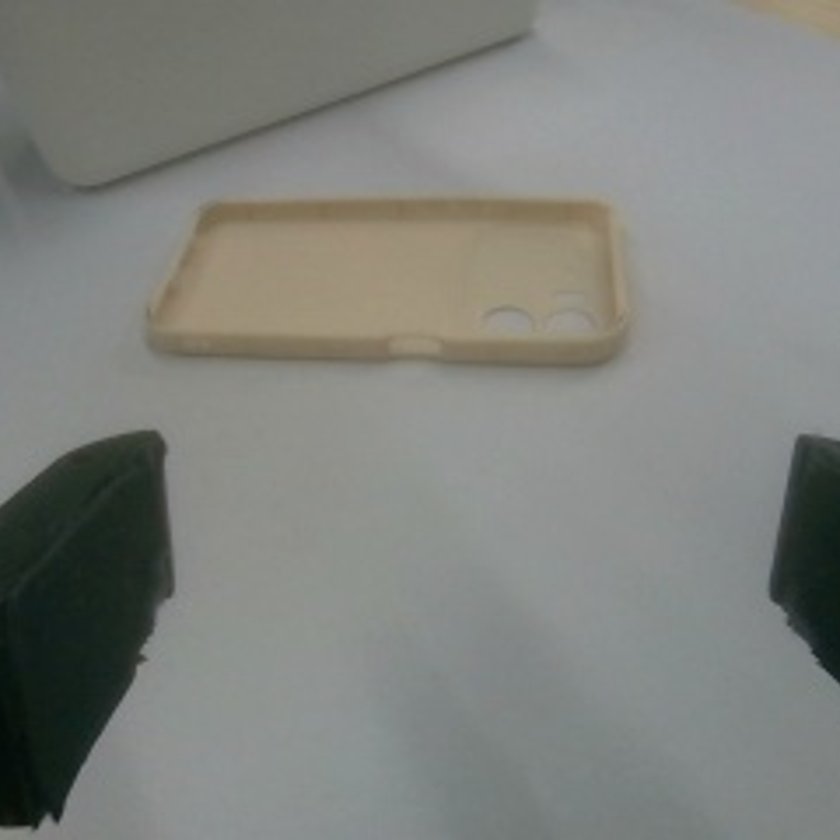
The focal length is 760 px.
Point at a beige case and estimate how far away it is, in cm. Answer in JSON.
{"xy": [397, 274], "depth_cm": 28.8}
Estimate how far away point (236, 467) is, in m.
0.236
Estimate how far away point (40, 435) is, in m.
0.250
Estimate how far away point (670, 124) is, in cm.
34.2
